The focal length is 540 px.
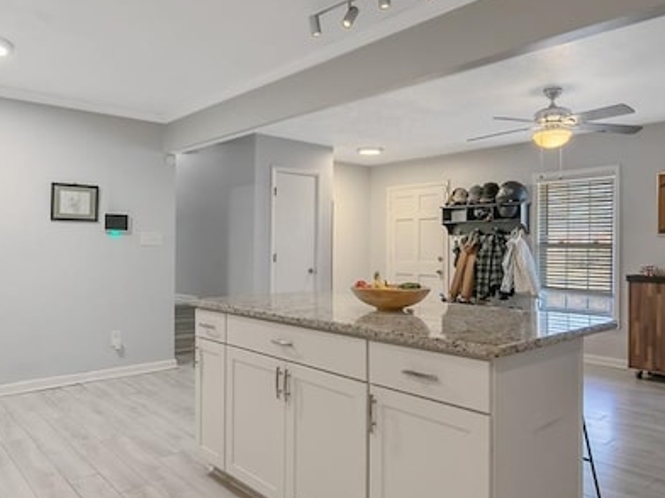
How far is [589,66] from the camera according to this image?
367 centimetres

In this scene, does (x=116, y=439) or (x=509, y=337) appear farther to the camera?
(x=116, y=439)

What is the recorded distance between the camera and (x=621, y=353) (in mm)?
5747

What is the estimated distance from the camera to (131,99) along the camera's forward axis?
4.46m

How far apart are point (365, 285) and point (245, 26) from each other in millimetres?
1650

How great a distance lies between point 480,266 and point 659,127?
7.04 feet

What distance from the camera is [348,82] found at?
324 centimetres

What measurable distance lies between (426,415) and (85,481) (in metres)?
1.91

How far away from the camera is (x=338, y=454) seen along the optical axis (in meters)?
2.03

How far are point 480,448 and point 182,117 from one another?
414 centimetres

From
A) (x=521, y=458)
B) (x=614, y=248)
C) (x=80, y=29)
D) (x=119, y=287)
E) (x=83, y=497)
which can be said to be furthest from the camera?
(x=614, y=248)

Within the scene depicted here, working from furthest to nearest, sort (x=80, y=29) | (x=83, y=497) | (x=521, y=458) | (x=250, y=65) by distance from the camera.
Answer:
1. (x=250, y=65)
2. (x=80, y=29)
3. (x=83, y=497)
4. (x=521, y=458)

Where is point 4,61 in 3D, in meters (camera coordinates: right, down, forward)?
(-2.21, -1.26, 3.49)

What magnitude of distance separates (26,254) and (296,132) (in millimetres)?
2779

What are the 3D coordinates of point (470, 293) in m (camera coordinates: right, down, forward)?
(1.55, 0.51, 6.27)

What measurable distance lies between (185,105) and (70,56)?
1.28 meters

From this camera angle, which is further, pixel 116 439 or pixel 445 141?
pixel 445 141

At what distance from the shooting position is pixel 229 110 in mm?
4270

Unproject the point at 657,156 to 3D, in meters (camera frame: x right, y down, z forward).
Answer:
(3.11, -0.89, 5.50)

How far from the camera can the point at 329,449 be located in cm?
207

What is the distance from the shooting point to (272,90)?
3.82m

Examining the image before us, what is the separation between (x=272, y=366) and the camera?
7.65 feet

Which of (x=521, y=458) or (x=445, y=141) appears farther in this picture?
(x=445, y=141)
